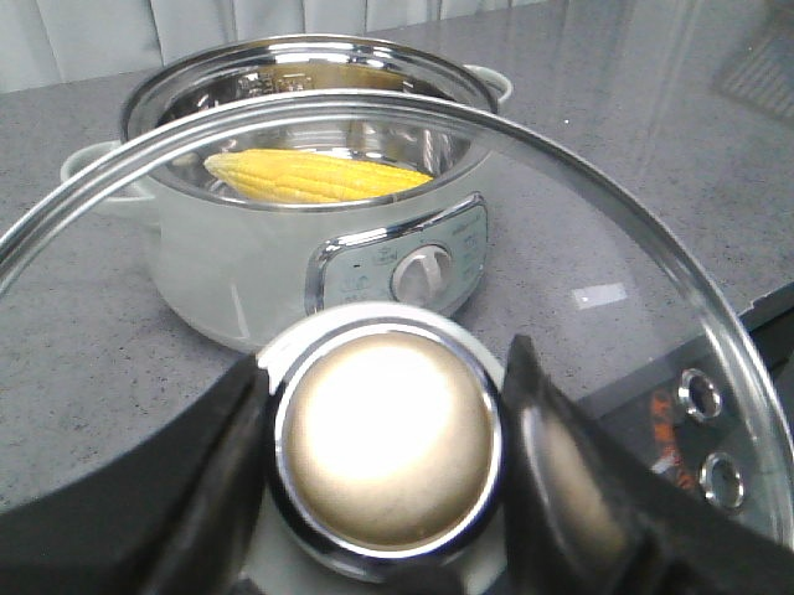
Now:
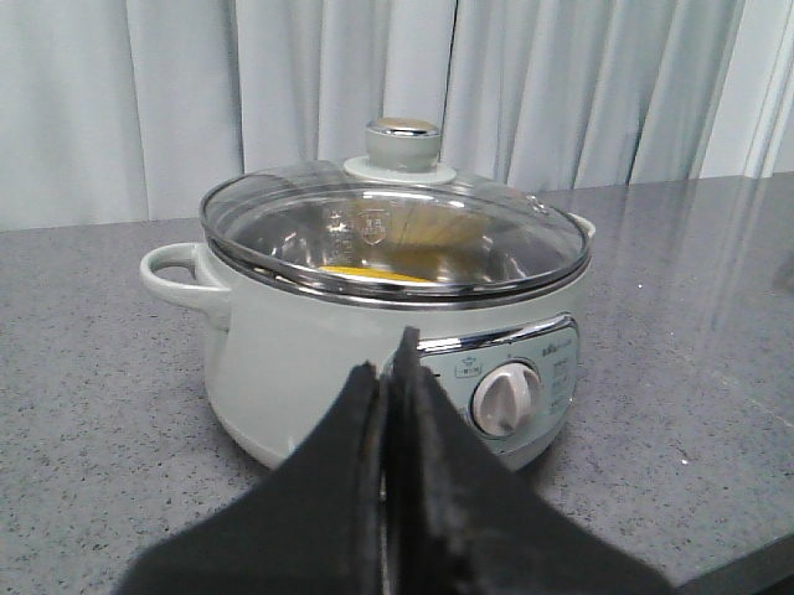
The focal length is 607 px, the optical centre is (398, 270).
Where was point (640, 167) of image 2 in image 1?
out of view
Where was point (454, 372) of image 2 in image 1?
[372, 261]
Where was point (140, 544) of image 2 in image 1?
[117, 421]
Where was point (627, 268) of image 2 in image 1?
[557, 102]
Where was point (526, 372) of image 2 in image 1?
[438, 253]
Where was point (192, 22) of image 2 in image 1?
out of view
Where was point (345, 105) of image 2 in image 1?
out of view
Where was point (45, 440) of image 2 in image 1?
[9, 336]
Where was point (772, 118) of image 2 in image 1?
out of view
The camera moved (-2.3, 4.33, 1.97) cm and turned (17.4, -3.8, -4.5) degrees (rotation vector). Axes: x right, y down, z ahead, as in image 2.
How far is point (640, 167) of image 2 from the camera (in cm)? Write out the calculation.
In image 1: out of view, so can't triangulate
Estimated depth ≈ 106.7 cm
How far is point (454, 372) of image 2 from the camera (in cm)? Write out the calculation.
In image 1: (372, 261)
Lens distortion: small
Without the rotation = (372, 261) rotated by (-17.4, 3.8, 4.5) degrees = (406, 450)
Parallax in y = 450 - 372 = 78 px
Pixels from centre = 450 - 270 = 180 px
Depth = (focal length · move down - pixels from centre · move ahead) / parallax = (607 · 4.33 - 180 · 1.97) / 78 = (2628.31 - 354.6) / 78 = 2273.71 / 78 = 29.2 cm
